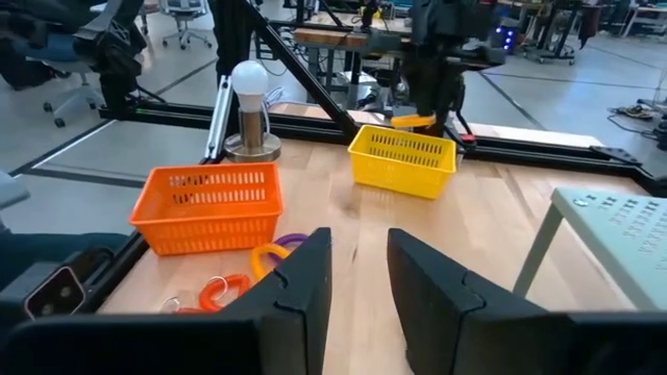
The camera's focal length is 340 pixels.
Estimate the camera's range to the surface at (x=417, y=181). Answer in a sentence. It's 48.7 centimetres away.
Measured from the camera, is the surface at (x=76, y=110) farther than the surface at (x=623, y=117)? nope
Along the viewing direction, how far away is the surface at (x=117, y=144)? Tell me briefly. 230.4 centimetres.
Is the surface at (x=540, y=230) out past 70 centimetres from the camera? nope
How much is the distance from the surface at (x=76, y=110) to the surface at (x=91, y=265)? Answer in a sentence. It comes to 312.3 centimetres.
